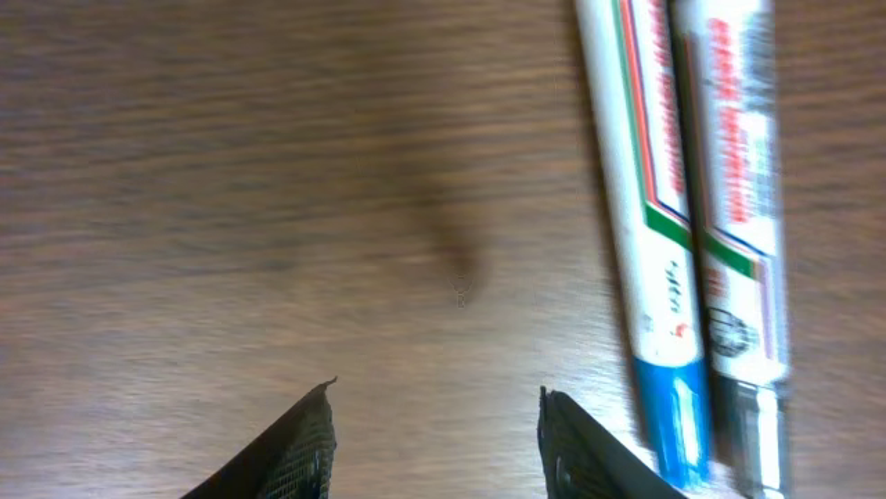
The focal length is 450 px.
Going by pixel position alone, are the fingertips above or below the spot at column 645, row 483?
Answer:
Above
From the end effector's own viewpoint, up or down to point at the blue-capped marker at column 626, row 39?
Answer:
Up
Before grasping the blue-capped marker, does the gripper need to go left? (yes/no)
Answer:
No
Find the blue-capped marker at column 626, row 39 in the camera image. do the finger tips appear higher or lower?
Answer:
Lower
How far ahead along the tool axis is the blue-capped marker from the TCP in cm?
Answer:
4.2 centimeters
